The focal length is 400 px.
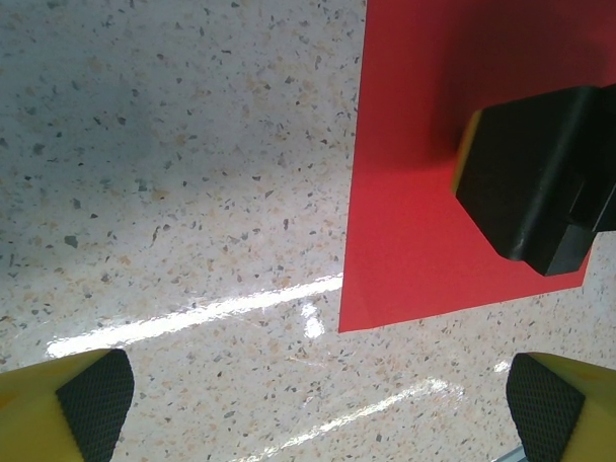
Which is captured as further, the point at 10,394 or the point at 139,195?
the point at 139,195

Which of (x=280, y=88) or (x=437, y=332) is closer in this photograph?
(x=280, y=88)

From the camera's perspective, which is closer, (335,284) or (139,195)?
(139,195)

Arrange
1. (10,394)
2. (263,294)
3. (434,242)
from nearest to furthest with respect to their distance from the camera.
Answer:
(10,394)
(263,294)
(434,242)

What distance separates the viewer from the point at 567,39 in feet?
0.68

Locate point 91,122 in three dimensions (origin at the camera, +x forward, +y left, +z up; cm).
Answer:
(11.9, 6.5, 3.3)

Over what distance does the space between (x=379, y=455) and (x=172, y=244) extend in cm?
16.2

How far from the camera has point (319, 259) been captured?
0.17m

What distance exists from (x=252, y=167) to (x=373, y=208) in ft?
0.19

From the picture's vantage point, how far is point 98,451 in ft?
0.27

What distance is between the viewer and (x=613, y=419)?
61 mm

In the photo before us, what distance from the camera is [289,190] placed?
0.15 metres

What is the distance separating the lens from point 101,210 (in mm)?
125

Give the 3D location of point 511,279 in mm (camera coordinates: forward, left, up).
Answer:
(230, -120, -28)

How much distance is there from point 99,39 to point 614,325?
37.8 centimetres

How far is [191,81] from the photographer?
0.13 meters

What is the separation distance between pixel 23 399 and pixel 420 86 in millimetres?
169

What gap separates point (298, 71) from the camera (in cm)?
14.4

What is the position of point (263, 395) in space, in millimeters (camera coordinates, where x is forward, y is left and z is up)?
(169, 19, -70)

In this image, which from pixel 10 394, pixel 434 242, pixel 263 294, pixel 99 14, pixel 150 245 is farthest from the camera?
pixel 434 242

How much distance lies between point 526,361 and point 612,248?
25.7cm

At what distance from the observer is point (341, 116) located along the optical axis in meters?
0.16

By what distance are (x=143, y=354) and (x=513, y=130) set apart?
6.05 inches
